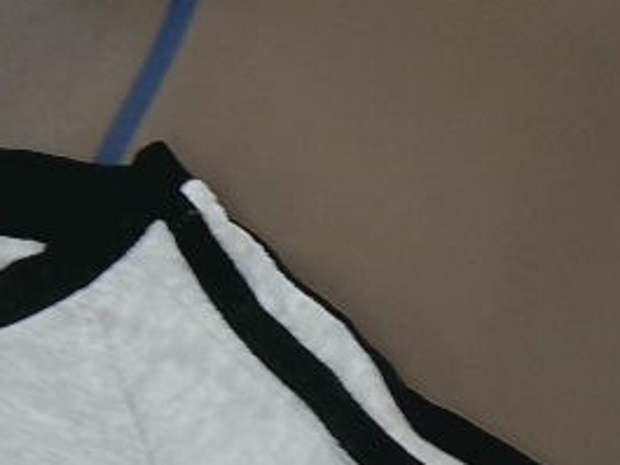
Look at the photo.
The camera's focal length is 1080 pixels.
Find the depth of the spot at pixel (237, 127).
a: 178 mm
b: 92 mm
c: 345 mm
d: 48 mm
c
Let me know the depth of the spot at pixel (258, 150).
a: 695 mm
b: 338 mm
b
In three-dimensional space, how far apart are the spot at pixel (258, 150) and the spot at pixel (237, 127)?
12 mm
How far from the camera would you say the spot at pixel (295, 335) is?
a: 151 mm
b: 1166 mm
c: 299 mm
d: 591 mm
c
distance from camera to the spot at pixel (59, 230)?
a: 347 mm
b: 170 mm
a
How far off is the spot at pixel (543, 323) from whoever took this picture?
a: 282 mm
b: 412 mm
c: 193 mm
a
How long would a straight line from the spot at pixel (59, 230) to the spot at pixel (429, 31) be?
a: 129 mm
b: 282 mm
a
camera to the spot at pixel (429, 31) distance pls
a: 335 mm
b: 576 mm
a
